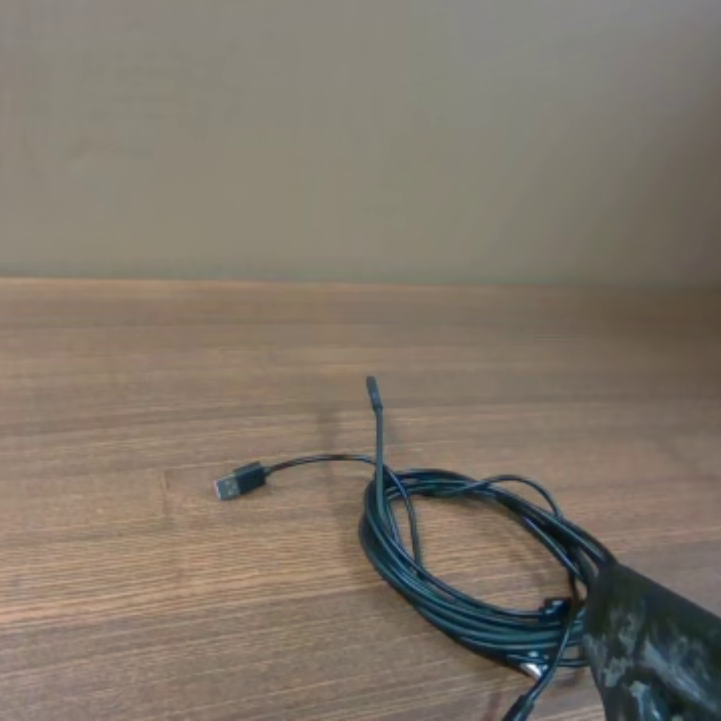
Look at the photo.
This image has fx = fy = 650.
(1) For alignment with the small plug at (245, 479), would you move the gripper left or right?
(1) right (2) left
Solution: 2
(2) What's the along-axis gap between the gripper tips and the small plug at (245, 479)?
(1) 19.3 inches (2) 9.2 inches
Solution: 2
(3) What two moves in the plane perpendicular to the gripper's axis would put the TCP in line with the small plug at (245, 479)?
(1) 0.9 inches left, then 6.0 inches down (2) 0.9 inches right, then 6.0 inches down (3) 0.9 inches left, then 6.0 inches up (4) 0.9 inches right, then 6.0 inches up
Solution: 1
